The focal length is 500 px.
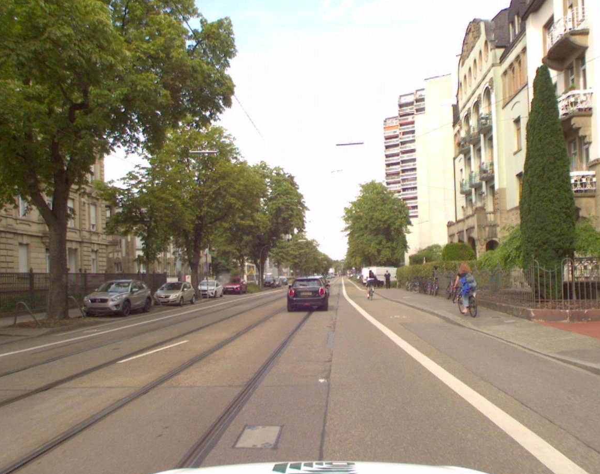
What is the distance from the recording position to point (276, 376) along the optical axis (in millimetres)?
7470

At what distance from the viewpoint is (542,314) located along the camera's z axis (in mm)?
13531

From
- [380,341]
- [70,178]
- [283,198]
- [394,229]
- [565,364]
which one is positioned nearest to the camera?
[565,364]

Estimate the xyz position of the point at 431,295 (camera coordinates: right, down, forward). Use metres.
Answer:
(7.40, 3.27, 27.91)

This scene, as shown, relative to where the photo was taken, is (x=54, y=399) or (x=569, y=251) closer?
(x=54, y=399)

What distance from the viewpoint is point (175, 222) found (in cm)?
3499

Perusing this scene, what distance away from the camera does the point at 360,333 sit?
12.7 metres

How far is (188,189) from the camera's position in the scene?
113 ft

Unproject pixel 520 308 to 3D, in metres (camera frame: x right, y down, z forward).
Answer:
(6.52, 2.11, 14.68)

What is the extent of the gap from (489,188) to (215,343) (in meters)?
30.7

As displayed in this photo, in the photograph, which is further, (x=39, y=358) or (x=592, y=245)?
(x=592, y=245)

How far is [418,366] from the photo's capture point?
8.02 metres

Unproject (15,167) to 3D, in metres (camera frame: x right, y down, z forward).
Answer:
(-9.93, -2.37, 17.99)

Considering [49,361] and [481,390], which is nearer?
[481,390]

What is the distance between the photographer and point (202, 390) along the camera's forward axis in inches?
264

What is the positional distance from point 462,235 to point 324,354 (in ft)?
103

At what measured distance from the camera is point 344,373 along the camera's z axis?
7496mm

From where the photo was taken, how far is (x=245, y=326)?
15.3m

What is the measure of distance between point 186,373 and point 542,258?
11518 mm

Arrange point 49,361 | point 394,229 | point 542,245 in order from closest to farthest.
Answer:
point 49,361 → point 542,245 → point 394,229

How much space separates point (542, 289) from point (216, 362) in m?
10.9

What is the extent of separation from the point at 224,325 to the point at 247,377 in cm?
835

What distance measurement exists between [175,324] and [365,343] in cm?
802
